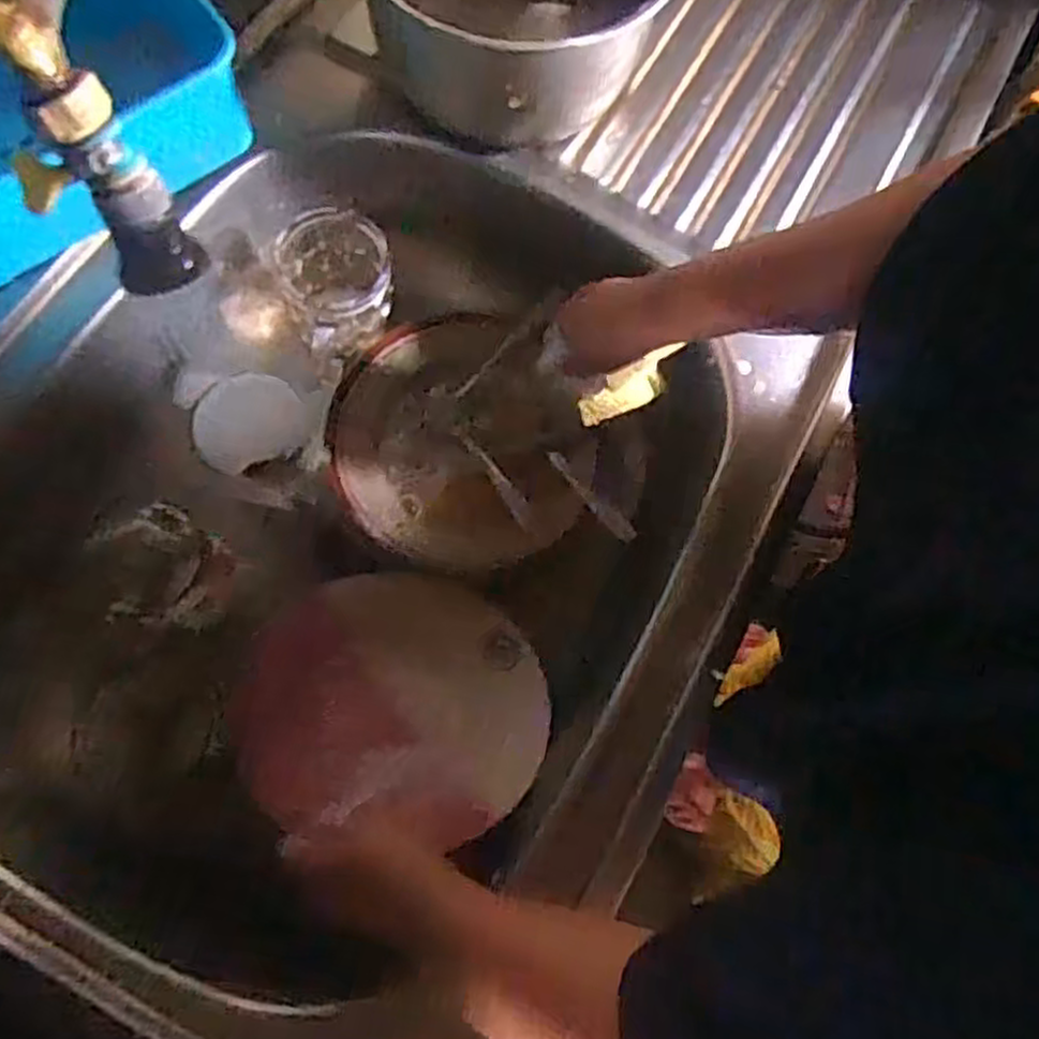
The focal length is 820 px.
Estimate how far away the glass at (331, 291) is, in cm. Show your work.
Edge pixels: (333, 207), (334, 355)
Actual span: about 11.0 cm
Apparent span = sqrt((334 - 333)^2 + (355 - 207)^2) = 148 px
Depth = focal length * actual span / apparent span = 820 * 11.0 / 148 = 60.9 cm
